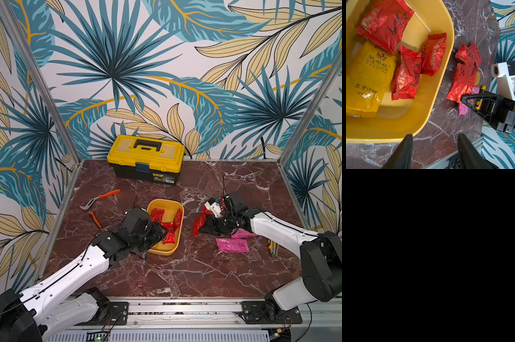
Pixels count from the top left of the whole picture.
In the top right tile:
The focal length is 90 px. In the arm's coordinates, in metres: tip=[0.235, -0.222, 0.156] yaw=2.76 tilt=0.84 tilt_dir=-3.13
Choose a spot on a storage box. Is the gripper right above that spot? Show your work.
Storage box: pixel (373, 132)
Going straight down, the gripper lands at: (385, 102)
Offset right in the picture ≈ -0.034 m
Offset up in the picture ≈ -0.022 m
Picture right, in the arm's axes = (cos(yaw), sin(yaw)) = (cos(2.76), sin(2.76)) = (-0.928, 0.372)
Picture up, in the arm's axes = (-sin(yaw), cos(yaw)) = (-0.372, -0.928)
Move = offset right × picture right + offset up × picture up = -0.034 × (-0.928, 0.372) + (-0.022) × (-0.372, -0.928) = (0.040, 0.008) m
New position = tip + move = (0.235, -0.222) + (0.040, 0.008) = (0.275, -0.214) m
Distance to move = √(0.040² + 0.008²) = 0.041 m
Lined up (within 0.02 m)? 0.041 ≥ 0.02, so no
